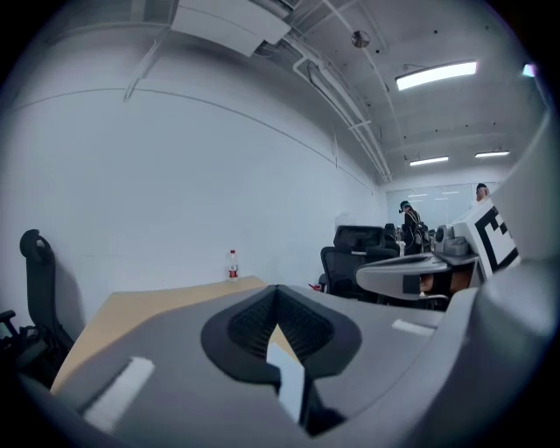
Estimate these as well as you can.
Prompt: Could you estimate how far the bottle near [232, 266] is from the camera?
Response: 0.89 m

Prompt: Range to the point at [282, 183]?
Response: 1.28 m

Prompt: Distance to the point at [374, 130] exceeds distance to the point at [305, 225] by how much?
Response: 1.23 m

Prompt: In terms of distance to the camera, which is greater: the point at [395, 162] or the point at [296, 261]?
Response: the point at [395, 162]

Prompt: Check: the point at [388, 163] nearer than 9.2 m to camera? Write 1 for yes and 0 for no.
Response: 1

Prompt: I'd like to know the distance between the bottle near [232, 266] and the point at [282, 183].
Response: 0.88 m

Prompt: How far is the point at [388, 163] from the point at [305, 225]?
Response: 5.55 m

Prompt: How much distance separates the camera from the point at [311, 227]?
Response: 1.59 m

